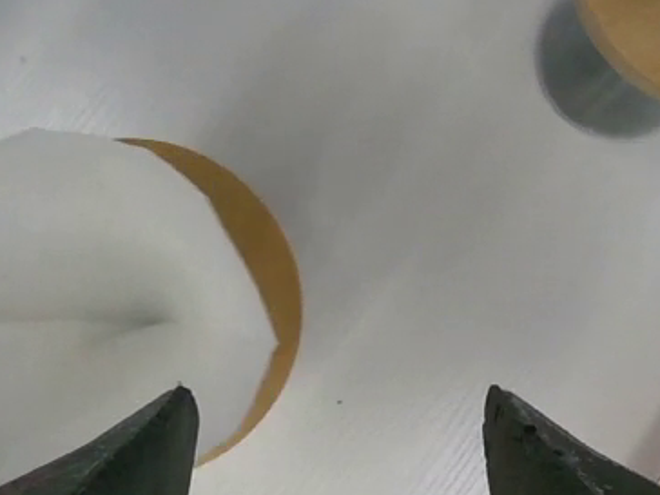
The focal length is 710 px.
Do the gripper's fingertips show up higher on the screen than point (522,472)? Yep.
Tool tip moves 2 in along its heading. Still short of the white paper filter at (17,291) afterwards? Nope.
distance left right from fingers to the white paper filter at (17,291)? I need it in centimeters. 7.9 cm left.
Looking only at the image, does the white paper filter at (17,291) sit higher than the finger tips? Yep.
